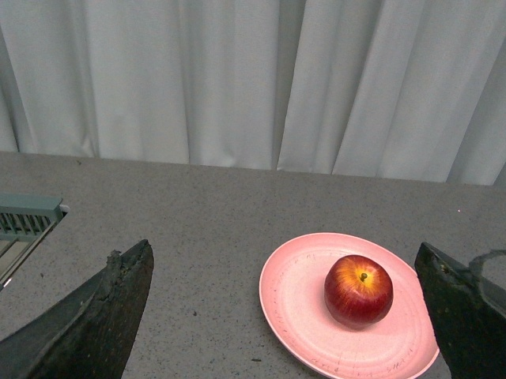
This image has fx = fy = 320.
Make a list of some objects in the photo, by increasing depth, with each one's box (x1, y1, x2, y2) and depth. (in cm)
red apple: [324, 255, 394, 329]; 35.6 cm
pink plate: [259, 233, 439, 379]; 37.0 cm
gray dish rack: [0, 193, 68, 291]; 57.1 cm
white curtain: [0, 0, 506, 186]; 62.4 cm

